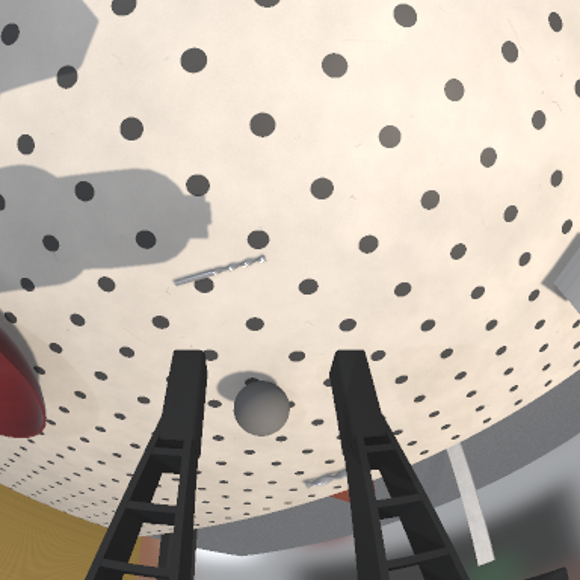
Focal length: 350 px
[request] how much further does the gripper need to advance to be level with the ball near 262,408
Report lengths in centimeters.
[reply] 6.4 centimeters
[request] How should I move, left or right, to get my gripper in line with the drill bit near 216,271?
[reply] left
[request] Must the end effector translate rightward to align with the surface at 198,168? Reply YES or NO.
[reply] NO
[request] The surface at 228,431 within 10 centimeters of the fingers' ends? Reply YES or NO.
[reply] NO
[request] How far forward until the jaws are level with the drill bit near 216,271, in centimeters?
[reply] 9.8 centimeters
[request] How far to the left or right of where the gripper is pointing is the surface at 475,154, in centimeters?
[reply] right 11.7 centimeters
